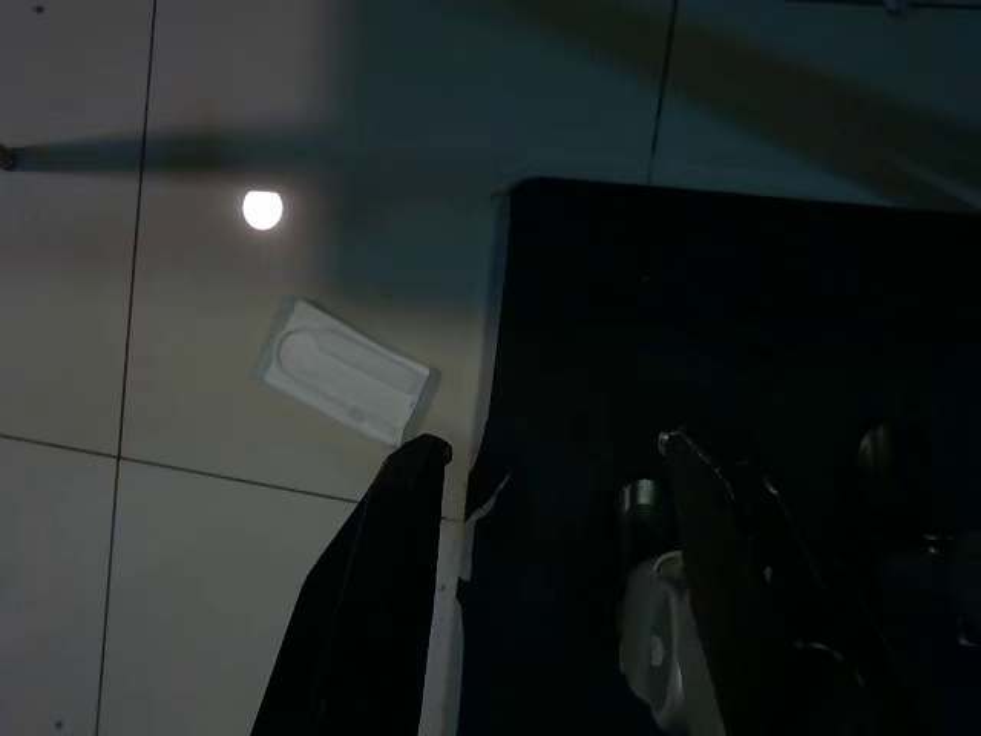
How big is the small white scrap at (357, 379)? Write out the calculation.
Physical size ≈ 18.8 cm
Edge pixels: (270, 335), (415, 409)
Apparent size = √((415 − 270)² + (409 − 335)²) = 163 px
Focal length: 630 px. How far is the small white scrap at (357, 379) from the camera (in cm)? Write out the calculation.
Depth = focal length × physical size / apparent size = 630 × 18.8 / 163 = 72.7 cm
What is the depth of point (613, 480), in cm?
67.6
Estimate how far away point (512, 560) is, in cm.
69.7
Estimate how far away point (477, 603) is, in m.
0.706
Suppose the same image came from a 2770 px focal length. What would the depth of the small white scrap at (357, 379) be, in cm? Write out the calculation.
Depth = focal length × physical size / apparent size = 2770 × 18.8 / 163 = 319.5 cm
